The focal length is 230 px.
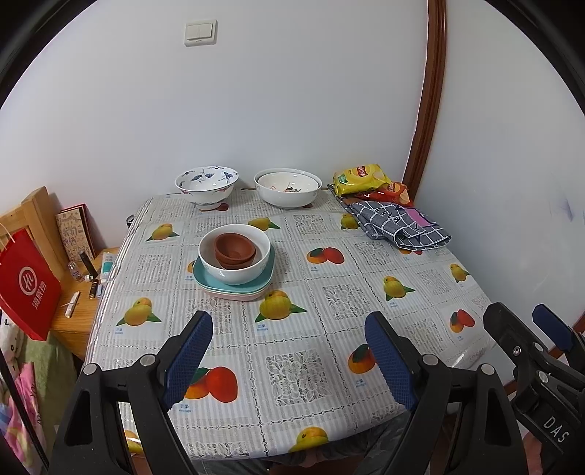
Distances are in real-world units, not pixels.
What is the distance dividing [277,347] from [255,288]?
0.104m

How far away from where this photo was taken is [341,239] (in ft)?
1.775

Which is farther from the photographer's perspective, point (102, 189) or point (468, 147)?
point (102, 189)

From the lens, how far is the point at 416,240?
0.542 meters

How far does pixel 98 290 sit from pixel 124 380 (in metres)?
0.699

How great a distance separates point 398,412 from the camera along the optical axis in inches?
9.66

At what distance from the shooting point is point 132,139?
1.646ft

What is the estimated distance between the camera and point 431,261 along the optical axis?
1.670 ft

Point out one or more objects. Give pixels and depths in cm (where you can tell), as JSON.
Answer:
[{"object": "wooden side table", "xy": [79, 318]}, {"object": "large white bowl", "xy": [288, 190]}, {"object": "folded checked cloth", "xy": [399, 223]}, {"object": "blue-patterned bowl", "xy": [207, 186]}, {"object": "red paper bag", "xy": [27, 289]}, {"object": "fruit-print tablecloth", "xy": [329, 292], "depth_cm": 40.6}]

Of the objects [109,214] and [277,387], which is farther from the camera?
[109,214]

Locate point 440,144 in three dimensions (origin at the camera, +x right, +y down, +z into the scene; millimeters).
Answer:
(571, -418, 634)

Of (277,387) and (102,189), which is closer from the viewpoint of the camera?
(277,387)

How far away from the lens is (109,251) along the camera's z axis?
671mm

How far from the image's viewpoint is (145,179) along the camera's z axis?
1.958ft

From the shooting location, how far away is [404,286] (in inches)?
17.16

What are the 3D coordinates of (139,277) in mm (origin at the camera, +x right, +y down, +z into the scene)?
(-302, 46, 381)

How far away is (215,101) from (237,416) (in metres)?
0.724

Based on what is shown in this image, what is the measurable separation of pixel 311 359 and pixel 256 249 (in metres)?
0.210
